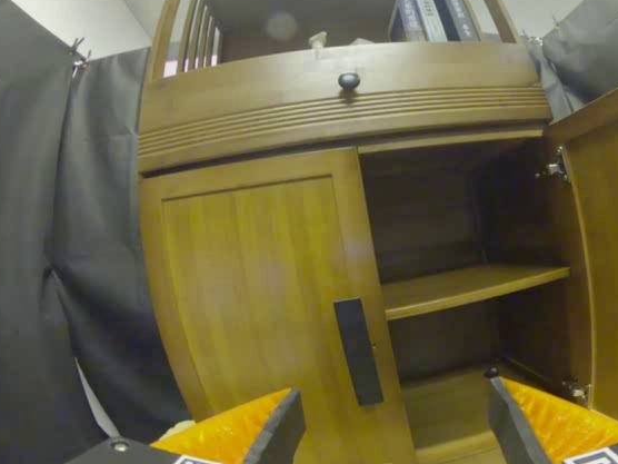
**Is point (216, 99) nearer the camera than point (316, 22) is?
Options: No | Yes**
Yes

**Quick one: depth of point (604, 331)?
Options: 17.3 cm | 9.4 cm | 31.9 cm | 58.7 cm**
31.9 cm

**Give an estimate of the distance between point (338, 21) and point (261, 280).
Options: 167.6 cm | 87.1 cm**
87.1 cm

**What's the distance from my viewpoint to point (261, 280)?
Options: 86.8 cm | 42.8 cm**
42.8 cm

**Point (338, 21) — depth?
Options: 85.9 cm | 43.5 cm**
85.9 cm

